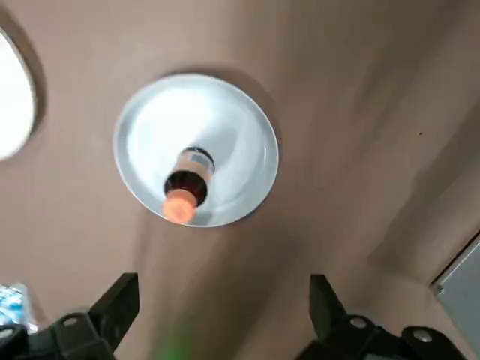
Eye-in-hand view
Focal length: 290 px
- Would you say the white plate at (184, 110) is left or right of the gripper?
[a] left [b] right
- [a] left
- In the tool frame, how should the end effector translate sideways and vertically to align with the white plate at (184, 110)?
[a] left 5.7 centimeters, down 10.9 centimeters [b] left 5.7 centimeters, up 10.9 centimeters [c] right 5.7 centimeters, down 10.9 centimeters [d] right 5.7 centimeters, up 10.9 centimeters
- [b] left 5.7 centimeters, up 10.9 centimeters
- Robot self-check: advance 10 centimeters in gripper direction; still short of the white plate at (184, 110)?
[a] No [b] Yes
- [b] Yes
